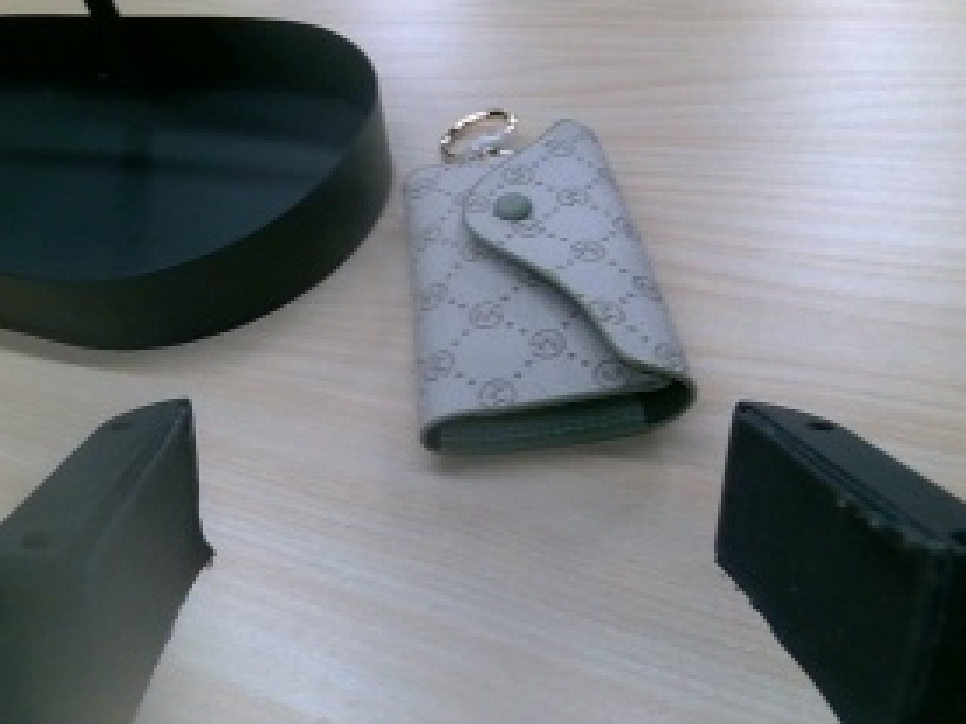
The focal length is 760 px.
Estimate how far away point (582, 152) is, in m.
0.226
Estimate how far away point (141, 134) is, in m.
0.320
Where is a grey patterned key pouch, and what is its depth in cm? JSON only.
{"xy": [547, 344], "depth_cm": 18.4}
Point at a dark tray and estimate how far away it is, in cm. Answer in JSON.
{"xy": [85, 180], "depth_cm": 30.6}
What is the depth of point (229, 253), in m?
0.218
